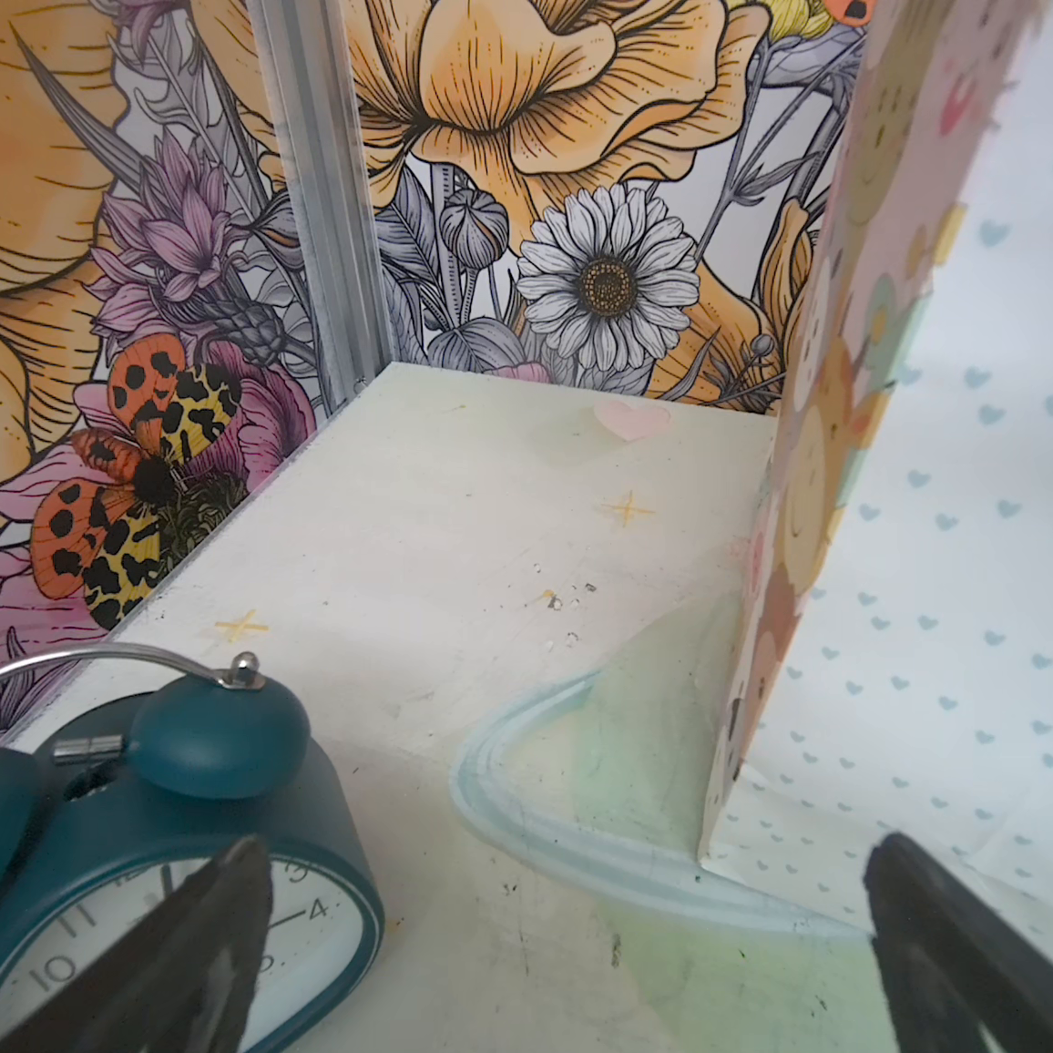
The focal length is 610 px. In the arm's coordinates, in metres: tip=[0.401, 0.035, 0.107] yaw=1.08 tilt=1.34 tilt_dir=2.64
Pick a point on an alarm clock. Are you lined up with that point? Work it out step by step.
Alarm clock: at (20, 852)
Where the gripper would land if lowered straight down: (566, 1052)
Gap right in the picture ~ -0.107 m
Gap up in the picture ~ 0.013 m
Picture right, in the arm's axes = (cos(yaw), sin(yaw)) = (cos(1.08), sin(1.08)) = (0.471, 0.882)
Picture up, in the arm's axes = (-sin(yaw), cos(yaw)) = (-0.882, 0.471)
Move = gap right * picture right + gap up * picture up = -0.107 * (0.471, 0.882) + 0.013 * (-0.882, 0.471) = (-0.062, -0.088) m
New position = tip + move = (0.401, 0.035) + (-0.062, -0.088) = (0.339, -0.053) m
Distance to move = sqrt((-0.062)**2 + (-0.088)**2) = 0.108 m
Lined up (within 0.02 m)? 0.108 >= 0.02, so no
